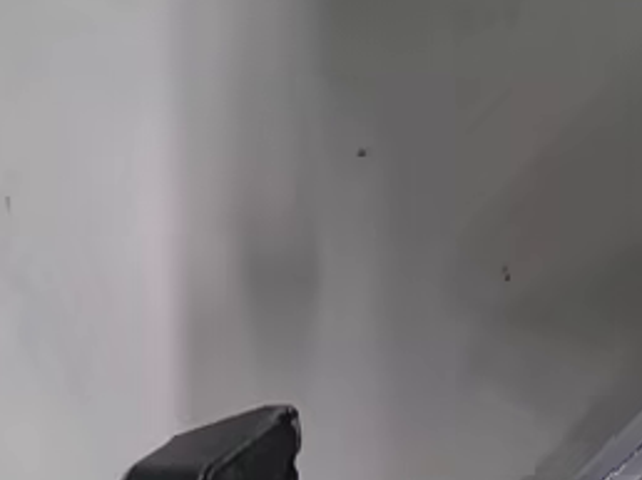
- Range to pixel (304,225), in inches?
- 4.8 inches
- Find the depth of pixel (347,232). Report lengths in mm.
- 120 millimeters
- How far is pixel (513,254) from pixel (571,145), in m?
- 0.014 meters
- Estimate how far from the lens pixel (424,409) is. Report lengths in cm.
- 11.5 centimeters
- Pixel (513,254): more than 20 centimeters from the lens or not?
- no
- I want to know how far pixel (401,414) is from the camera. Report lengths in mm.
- 116 millimeters
